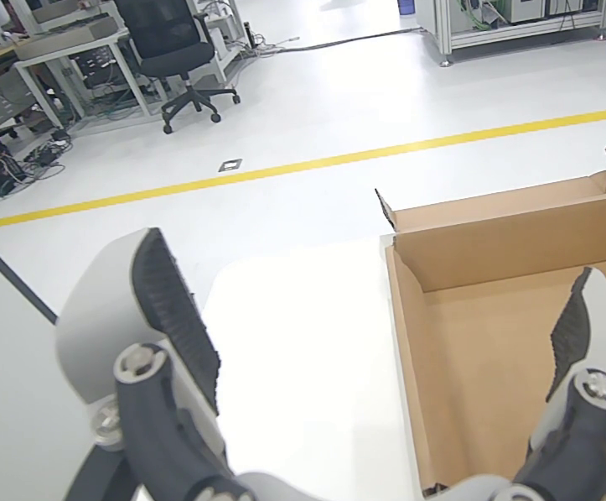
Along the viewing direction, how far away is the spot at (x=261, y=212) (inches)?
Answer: 75.7 inches.
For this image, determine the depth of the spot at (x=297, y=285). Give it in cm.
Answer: 46.1 centimeters.
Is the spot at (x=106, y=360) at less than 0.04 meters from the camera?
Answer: Nope.
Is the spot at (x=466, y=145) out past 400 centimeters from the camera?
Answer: Nope.
